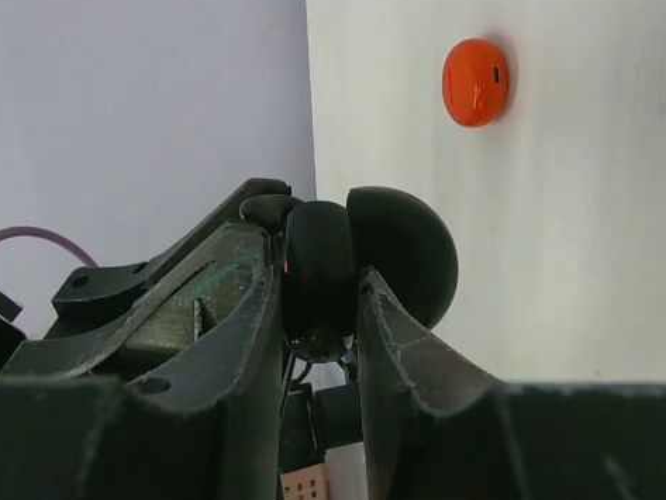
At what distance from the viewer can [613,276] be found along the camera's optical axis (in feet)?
0.783

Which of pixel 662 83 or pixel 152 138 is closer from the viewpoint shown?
pixel 662 83

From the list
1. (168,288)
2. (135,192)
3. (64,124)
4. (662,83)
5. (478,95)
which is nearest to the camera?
(168,288)

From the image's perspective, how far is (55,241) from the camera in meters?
0.761

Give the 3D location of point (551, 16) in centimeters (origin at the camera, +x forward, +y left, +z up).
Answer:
(24.9, -10.1, 10.9)

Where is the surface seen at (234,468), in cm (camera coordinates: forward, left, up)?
(6.8, 1.2, -2.7)

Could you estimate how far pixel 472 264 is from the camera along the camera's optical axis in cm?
36.1

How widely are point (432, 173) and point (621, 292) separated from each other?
188 mm

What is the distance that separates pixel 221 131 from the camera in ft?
2.532

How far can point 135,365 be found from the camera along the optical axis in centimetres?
18.1

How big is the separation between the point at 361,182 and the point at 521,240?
286mm

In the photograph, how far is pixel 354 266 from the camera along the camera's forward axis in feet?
0.450

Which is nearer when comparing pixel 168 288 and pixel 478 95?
pixel 168 288

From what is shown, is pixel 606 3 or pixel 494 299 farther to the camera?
pixel 494 299

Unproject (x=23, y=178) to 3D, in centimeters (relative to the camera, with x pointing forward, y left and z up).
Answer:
(72.7, 41.7, 9.7)

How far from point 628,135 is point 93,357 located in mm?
216

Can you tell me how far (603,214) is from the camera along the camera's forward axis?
0.781 feet

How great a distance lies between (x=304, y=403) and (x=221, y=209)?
43.7 centimetres

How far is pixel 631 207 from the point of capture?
8.72 inches

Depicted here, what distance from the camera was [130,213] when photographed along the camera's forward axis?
78.0 cm

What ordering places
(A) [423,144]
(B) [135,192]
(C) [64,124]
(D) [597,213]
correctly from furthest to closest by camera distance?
1. (B) [135,192]
2. (C) [64,124]
3. (A) [423,144]
4. (D) [597,213]

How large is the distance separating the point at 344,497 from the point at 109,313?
0.785 meters

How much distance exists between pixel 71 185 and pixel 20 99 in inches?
4.98
